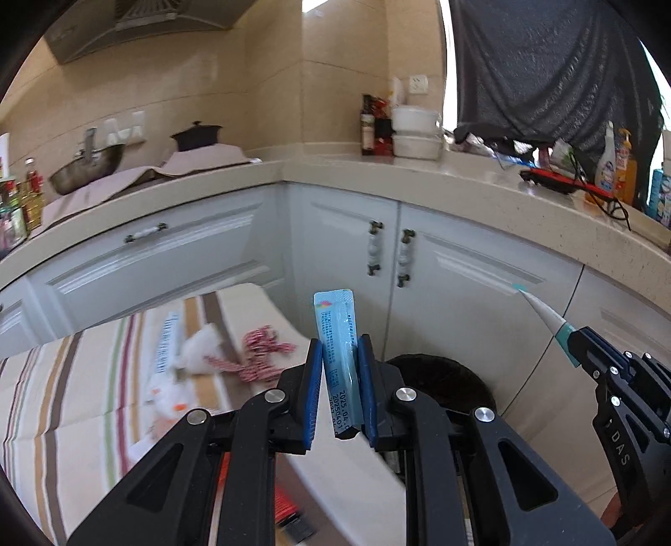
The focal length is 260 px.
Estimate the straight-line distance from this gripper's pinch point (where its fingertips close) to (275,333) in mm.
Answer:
161

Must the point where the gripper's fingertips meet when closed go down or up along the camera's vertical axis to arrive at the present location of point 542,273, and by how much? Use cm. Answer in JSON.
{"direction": "up", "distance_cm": 4.9}

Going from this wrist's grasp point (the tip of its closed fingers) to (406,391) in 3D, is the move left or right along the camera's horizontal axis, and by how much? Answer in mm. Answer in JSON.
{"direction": "right", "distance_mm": 23}

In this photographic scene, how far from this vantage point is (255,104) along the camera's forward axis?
906 millimetres

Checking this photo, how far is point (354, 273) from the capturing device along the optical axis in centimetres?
63.0

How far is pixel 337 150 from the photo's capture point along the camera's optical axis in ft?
2.79

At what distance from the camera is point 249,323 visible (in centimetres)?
33.4

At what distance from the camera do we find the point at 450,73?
717 millimetres

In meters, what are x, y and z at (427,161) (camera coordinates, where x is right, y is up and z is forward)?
(0.306, 0.422, 0.788)

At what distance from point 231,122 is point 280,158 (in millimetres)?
420

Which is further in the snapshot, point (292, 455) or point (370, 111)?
point (370, 111)

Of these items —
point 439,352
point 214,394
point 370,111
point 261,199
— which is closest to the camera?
point 214,394

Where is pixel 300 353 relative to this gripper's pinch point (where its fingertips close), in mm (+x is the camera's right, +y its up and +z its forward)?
(-44, -46, 156)

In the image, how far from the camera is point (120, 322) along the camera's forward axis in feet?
1.04

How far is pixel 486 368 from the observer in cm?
42.6

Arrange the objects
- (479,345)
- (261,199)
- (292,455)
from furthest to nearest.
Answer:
(261,199), (479,345), (292,455)

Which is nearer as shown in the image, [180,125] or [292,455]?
[292,455]

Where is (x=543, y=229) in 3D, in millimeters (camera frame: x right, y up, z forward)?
(269, 69, 255)

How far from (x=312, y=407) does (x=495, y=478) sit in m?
0.06

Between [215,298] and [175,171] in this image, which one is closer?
[215,298]

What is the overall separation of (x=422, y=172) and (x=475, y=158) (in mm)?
576

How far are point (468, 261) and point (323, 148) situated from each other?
65.7 centimetres

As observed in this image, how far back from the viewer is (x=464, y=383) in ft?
1.49

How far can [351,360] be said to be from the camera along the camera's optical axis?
0.11 metres

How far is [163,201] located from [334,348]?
0.60m

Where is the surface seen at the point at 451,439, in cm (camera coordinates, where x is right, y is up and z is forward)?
(3.4, -4.7, 6.2)

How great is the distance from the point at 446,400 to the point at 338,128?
3.028 feet
